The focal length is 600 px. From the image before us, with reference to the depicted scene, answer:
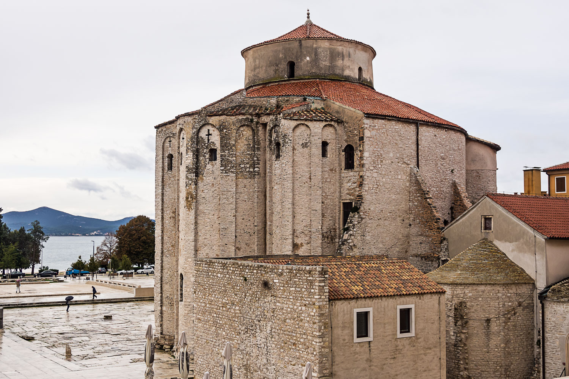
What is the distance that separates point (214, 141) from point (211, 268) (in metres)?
8.95

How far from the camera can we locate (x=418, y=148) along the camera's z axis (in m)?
28.4

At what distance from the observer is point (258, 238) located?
90.5 ft

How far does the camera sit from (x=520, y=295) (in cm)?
2138

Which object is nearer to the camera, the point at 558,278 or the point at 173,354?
the point at 558,278

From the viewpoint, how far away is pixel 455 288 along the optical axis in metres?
21.2

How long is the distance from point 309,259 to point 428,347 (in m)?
4.86

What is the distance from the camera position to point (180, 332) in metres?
28.1

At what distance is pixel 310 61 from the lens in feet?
102

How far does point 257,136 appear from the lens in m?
27.8

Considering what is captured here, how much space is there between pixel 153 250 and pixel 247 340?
58.4 meters

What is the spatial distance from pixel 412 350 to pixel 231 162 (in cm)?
1299

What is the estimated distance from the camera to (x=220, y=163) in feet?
89.4

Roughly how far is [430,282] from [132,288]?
4182 cm

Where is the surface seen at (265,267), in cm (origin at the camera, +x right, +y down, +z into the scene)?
(-54, 224, 1736)

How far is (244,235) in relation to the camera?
27.4 meters

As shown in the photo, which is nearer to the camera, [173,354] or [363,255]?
[363,255]

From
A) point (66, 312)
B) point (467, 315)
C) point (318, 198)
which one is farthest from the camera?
point (66, 312)

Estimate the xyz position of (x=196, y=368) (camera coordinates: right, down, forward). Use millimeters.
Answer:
(-2991, 6091, 20375)

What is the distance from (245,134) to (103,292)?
34.2 meters

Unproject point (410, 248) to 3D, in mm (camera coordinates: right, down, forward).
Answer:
(5707, 2686, 27188)

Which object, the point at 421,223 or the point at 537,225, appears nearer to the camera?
the point at 537,225

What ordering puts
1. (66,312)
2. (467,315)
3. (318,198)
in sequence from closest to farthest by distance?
(467,315) → (318,198) → (66,312)
